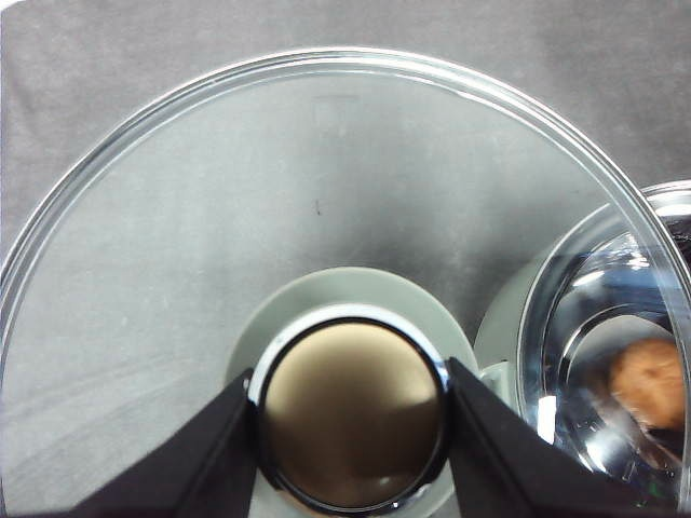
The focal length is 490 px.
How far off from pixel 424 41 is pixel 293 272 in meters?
0.280

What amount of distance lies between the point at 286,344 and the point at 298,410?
1.3 cm

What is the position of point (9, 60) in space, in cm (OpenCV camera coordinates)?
(-38.0, -21.5, 53.1)

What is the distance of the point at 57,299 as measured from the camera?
0.432 metres

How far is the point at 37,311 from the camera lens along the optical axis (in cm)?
42.9

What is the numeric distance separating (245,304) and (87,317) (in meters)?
0.136

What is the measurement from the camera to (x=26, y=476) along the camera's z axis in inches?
15.04

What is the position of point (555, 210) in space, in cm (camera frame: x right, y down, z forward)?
(17.5, -4.2, 44.0)

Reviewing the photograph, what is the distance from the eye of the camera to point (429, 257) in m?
0.430

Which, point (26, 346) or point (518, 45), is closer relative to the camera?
point (26, 346)

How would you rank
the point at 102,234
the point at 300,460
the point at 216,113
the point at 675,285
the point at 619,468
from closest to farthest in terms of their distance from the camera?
1. the point at 300,460
2. the point at 675,285
3. the point at 619,468
4. the point at 102,234
5. the point at 216,113

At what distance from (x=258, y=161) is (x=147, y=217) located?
0.377 feet

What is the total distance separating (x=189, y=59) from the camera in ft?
1.700

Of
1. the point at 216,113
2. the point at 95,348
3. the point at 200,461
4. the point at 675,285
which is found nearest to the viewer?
the point at 200,461

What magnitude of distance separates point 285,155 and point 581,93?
0.292 meters

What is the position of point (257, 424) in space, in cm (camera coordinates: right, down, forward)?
(-2.0, 3.3, 9.9)

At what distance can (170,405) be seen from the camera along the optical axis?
397 millimetres

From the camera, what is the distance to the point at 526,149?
18.14 inches

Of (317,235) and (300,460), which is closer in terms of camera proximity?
(300,460)

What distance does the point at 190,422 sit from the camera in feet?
0.284

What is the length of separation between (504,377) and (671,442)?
0.430ft

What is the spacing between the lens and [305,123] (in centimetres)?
48.5

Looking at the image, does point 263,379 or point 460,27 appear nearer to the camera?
point 263,379
